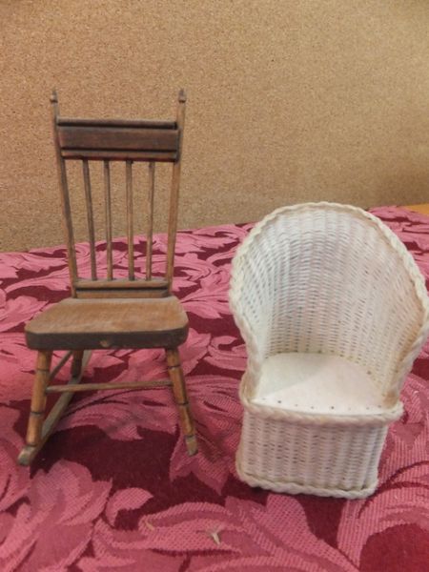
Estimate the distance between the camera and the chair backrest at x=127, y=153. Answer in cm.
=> approx. 22.8 centimeters
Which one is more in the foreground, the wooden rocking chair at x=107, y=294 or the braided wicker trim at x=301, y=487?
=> the braided wicker trim
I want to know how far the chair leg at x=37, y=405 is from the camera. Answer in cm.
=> approx. 20.9 centimeters
